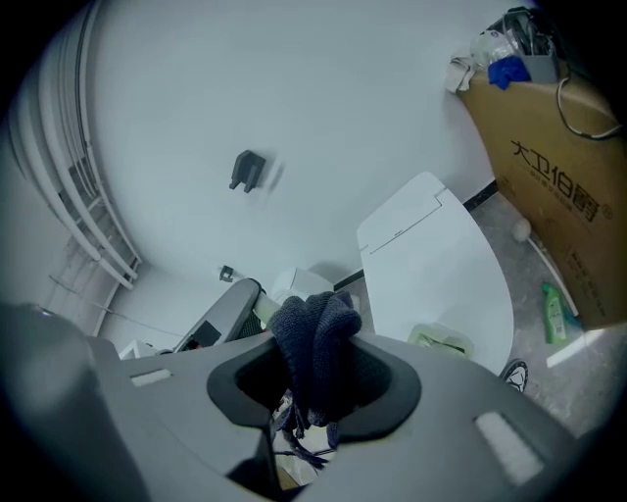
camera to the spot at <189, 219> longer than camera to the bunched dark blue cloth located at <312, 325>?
yep
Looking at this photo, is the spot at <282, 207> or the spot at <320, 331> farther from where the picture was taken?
the spot at <282, 207>
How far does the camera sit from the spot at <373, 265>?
0.538 meters
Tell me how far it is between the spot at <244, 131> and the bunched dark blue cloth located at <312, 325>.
0.746 meters
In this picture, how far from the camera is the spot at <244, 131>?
0.477 meters
